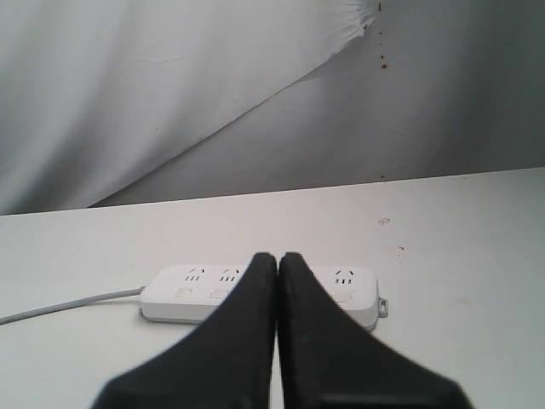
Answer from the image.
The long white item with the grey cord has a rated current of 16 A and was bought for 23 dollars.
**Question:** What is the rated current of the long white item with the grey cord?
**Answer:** 16 A

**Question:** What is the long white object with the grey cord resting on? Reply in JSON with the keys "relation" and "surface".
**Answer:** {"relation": "on", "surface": "flat white surface"}

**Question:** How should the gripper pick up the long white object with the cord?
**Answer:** Grip its body, don't pull the cord

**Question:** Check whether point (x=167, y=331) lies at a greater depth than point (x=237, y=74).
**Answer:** no

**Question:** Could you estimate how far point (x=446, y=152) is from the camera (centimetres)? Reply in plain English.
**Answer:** It's roughly 90.0 centimetres from the lens.

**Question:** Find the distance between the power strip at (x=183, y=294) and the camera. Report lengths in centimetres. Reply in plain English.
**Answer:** Roughly 43.9 centimetres.

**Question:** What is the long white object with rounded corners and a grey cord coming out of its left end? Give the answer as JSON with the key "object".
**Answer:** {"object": "power strip"}

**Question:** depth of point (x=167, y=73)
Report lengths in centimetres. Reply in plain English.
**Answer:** Close to 88.8 centimetres.

